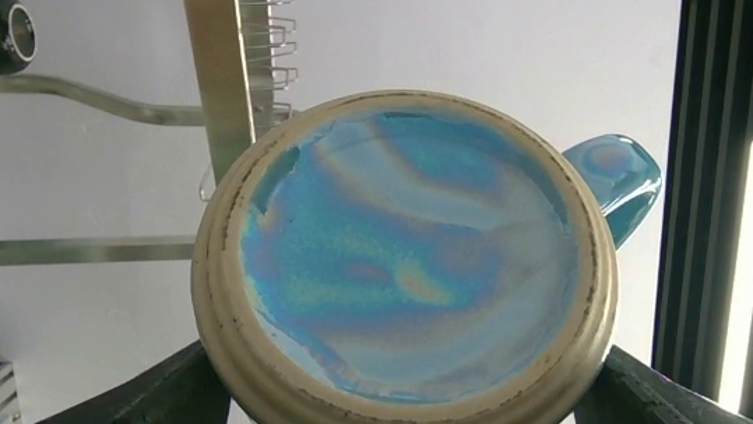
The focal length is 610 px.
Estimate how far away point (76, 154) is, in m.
0.744
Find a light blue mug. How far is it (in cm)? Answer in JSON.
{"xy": [408, 237], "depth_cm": 11.3}
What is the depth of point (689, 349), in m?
2.596
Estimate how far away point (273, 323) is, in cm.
10.2
